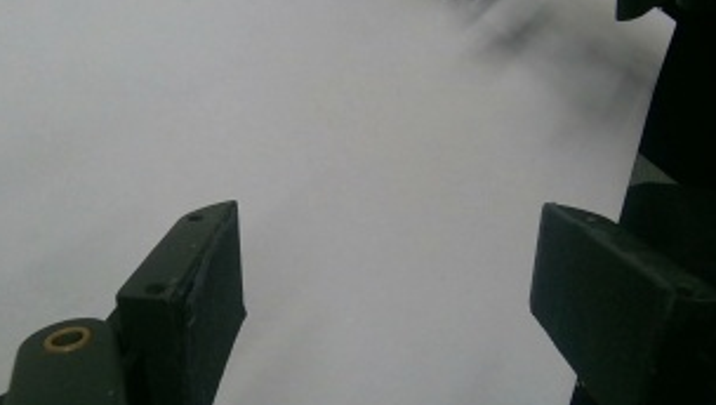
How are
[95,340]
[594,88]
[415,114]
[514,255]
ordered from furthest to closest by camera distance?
[594,88] > [415,114] > [514,255] > [95,340]

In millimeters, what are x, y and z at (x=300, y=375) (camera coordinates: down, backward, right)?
(58, -167, -19)

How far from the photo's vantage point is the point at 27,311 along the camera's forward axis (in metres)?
0.145

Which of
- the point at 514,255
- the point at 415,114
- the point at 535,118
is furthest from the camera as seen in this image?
the point at 535,118

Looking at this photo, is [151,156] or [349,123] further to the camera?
[349,123]

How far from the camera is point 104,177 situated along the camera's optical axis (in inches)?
7.16

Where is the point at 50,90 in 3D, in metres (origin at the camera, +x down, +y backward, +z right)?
(-0.043, -0.196, -0.120)

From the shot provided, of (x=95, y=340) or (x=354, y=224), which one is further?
(x=354, y=224)

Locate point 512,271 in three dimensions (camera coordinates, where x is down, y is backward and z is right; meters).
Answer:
(0.032, -0.233, 0.070)

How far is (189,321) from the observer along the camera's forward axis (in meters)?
0.072

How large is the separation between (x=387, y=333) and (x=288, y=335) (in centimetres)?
3.9

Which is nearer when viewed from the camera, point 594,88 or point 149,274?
point 149,274

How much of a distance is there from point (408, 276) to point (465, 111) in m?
0.124

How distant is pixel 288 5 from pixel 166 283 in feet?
0.810

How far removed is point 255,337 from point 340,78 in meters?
0.150

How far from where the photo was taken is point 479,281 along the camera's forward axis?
223 mm

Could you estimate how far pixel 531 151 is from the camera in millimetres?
295

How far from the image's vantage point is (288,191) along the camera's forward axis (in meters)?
0.211

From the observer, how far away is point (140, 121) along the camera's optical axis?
0.666ft

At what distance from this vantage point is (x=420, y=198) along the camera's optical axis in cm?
23.9

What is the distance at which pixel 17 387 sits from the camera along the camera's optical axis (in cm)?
5.8

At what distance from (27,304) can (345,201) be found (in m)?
0.122

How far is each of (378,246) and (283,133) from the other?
0.219ft
